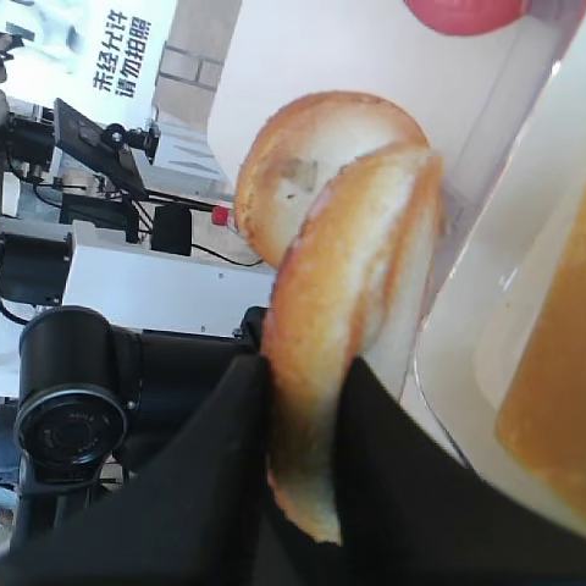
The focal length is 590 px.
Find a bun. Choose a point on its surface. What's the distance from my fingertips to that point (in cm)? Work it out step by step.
Where the fingertips would meet: pixel (299, 396), depth: about 12.2 cm
Bun: pixel (329, 128), depth: about 25.7 cm
Ahead = object depth - fingertip depth = 25.7 - 12.2 = 13.5 cm
Right of the fingertips: about 1.2 cm
Down from the fingertips: about -8.8 cm
Total distance = sqrt(ahead^2 + right^2 + down^2) = sqrt(13.5^2 + 1.2^2 + (-8.8)^2) = 16.2 cm
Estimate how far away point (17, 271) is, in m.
0.88
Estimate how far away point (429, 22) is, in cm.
23.3
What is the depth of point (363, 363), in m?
0.11
